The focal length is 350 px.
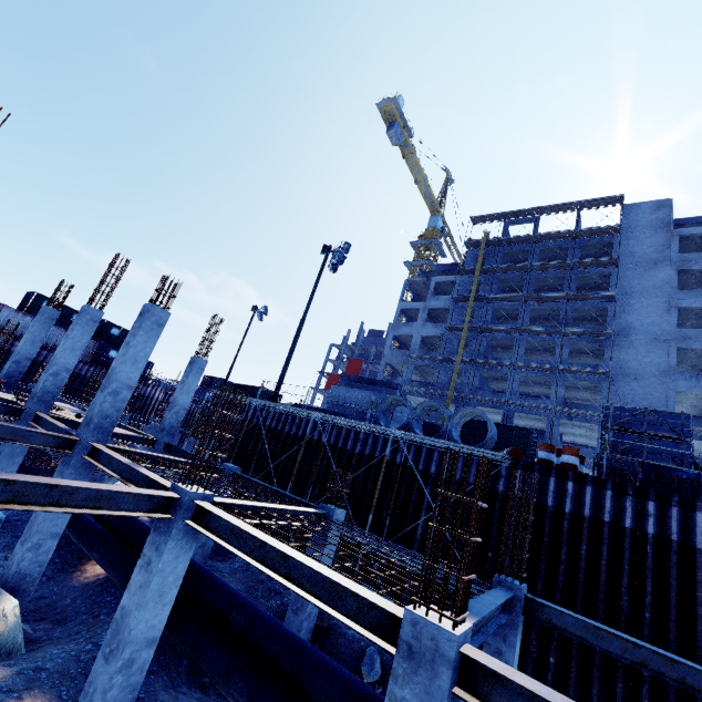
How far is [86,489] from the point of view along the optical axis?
5.43 m

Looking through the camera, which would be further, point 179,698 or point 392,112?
point 392,112

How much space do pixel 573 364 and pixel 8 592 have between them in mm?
39876

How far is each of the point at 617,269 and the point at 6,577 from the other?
154 ft

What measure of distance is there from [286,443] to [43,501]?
1344cm

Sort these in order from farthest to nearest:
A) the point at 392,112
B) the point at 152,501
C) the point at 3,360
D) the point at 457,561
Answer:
the point at 392,112
the point at 3,360
the point at 457,561
the point at 152,501

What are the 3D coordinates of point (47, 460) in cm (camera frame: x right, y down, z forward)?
(-1316, 473, 1535)

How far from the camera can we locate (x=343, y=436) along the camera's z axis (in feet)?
53.9

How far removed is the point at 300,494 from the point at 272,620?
9.05 meters

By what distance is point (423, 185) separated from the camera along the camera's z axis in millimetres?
63066

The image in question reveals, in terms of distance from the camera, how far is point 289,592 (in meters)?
12.2

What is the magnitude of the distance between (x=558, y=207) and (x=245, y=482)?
45177 millimetres

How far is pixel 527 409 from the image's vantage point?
3478cm

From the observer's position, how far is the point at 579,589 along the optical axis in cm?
1025

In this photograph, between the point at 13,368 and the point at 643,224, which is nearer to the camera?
the point at 13,368

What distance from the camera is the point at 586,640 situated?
269 inches

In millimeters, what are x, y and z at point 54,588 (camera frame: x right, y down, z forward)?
(-9304, 7465, 11133)

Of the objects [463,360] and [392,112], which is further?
[392,112]

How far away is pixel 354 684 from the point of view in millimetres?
6155

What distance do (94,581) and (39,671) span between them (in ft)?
15.8

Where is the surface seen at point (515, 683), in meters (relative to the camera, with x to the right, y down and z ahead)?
(1.56, 3.16, 3.36)

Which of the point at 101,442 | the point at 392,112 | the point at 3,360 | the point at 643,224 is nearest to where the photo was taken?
the point at 101,442

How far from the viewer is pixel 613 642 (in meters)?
6.65
